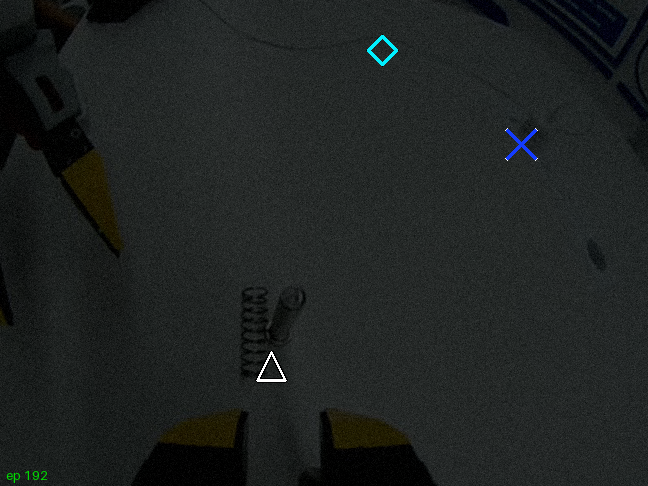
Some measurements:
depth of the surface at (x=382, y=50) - 42.4 cm.
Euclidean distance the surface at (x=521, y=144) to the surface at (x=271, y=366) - 40.0 cm.
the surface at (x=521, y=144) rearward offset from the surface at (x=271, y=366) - 19.9 cm.
